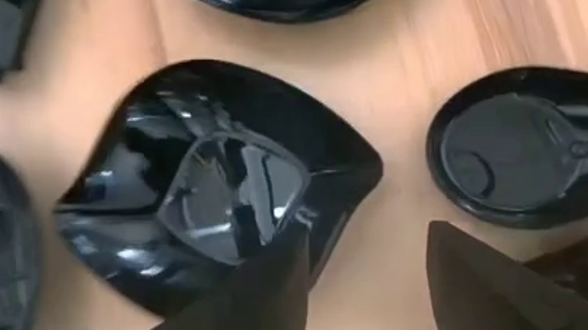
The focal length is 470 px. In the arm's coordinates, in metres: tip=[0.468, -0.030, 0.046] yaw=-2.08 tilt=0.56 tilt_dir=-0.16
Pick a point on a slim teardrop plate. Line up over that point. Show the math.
Slim teardrop plate: at (563, 159)
Where the gripper would land: (391, 241)
Error right in the picture ~ 0.052 m
Error up in the picture ~ 0.023 m
Picture right, in the arm's axes = (cos(yaw), sin(yaw)) = (cos(-2.08), sin(-2.08)) = (-0.487, -0.873)
Picture up, in the arm's axes = (-sin(yaw), cos(yaw)) = (0.873, -0.487)
Move = error right * picture right + error up * picture up = 0.052 * (-0.487, -0.873) + 0.023 * (0.873, -0.487) = (-0.005, -0.057) m
New position = tip + move = (0.468, -0.030) + (-0.005, -0.057) = (0.463, -0.087) m
Distance to move = sqrt((-0.005)**2 + (-0.057)**2) = 0.057 m
Already lined up (within 0.02 m)? 0.057 >= 0.02, so no
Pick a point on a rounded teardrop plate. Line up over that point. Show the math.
Rounded teardrop plate: at (520, 156)
Where the gripper would land: (391, 241)
Error right in the picture ~ 0.040 m
Error up in the picture ~ 0.025 m
Picture right, in the arm's axes = (cos(yaw), sin(yaw)) = (cos(-2.08), sin(-2.08)) = (-0.487, -0.873)
Picture up, in the arm's axes = (-sin(yaw), cos(yaw)) = (0.873, -0.487)
Move = error right * picture right + error up * picture up = 0.040 * (-0.487, -0.873) + 0.025 * (0.873, -0.487) = (0.002, -0.047) m
New position = tip + move = (0.468, -0.030) + (0.002, -0.047) = (0.470, -0.077) m
Distance to move = sqrt(0.002**2 + (-0.047)**2) = 0.047 m
Already lined up (within 0.02 m)? 0.047 >= 0.02, so no
